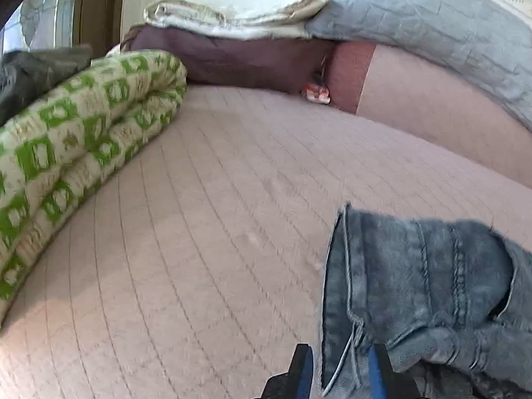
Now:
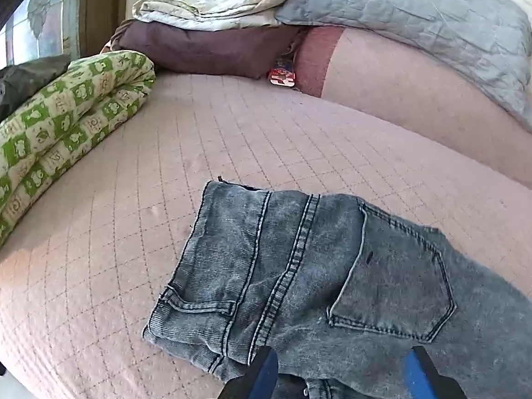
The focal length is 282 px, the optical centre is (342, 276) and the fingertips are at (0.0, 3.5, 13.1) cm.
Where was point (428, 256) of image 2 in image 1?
[530, 267]
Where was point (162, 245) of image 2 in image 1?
[285, 283]
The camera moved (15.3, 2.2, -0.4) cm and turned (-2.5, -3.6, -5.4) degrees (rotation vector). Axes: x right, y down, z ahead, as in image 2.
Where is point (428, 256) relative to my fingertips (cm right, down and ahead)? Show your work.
In image 1: (530, 267)
Lens distortion: too large to triangulate
Depth ~ 26.4 cm
Right of the camera ~ 8.3 cm
Down from the camera ~ -2.0 cm
From the fingertips = (right, down, depth) - fingertips = (8.3, -2.0, 26.4) - (0.0, 3.5, 13.1) = (8.3, -5.5, 13.3) cm
Between the fingers? no
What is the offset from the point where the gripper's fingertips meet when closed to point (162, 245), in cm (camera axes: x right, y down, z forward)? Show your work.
In image 1: (285, 283)
Lens distortion: too large to triangulate
Depth ~ 24.6 cm
Right of the camera ~ -18.5 cm
Down from the camera ~ -3.2 cm
From the fingertips = (right, down, depth) - fingertips = (-18.5, -3.2, 24.6) - (0.0, 3.5, 13.1) = (-18.5, -6.7, 11.5) cm
Between the fingers? no
